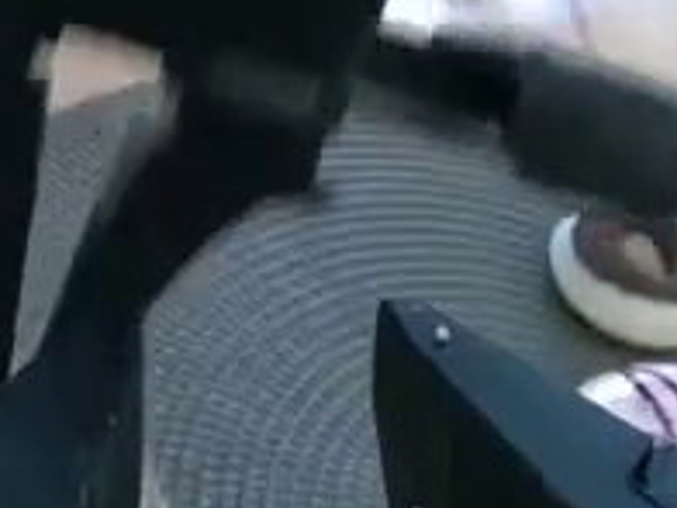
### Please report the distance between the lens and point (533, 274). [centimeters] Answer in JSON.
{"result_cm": 35.2}

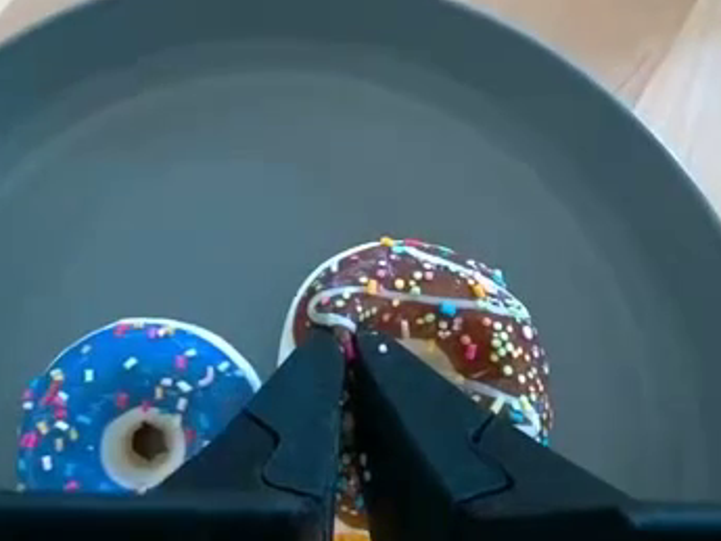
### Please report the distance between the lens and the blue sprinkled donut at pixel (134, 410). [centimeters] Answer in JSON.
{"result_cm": 11.9}

